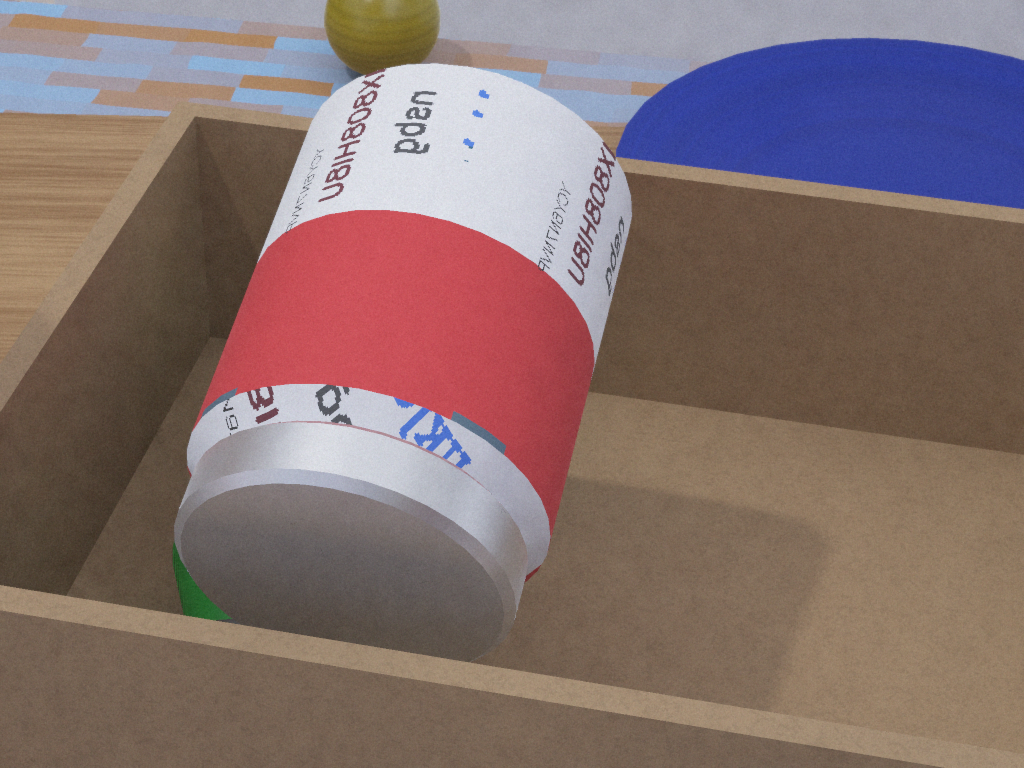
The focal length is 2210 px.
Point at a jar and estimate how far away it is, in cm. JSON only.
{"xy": [408, 366], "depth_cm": 42.2}
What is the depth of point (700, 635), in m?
0.535
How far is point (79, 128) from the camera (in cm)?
72.8
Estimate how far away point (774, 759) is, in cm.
41.1
